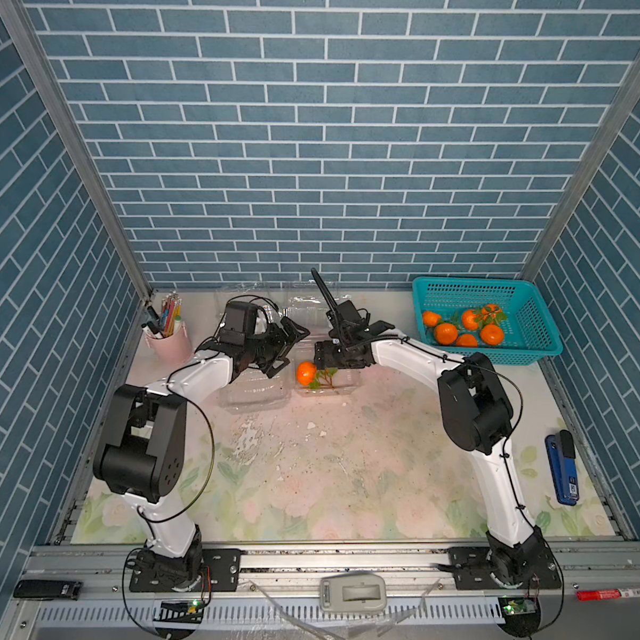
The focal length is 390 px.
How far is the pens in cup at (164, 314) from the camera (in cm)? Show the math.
Real span ≈ 13.1 cm
Opposite edges: (152, 337), (175, 292)
Span in the image = √((175 - 152)² + (337 - 292)²) = 51 px
Distance from the camera = focal length × real span / span in the image = 390 × 13.1 / 51 = 100.2 cm
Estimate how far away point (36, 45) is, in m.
0.750
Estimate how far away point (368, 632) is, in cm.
69.0
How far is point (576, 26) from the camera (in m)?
0.747
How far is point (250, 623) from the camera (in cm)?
70.1
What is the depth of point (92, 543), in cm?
78.9
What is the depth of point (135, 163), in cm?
95.4
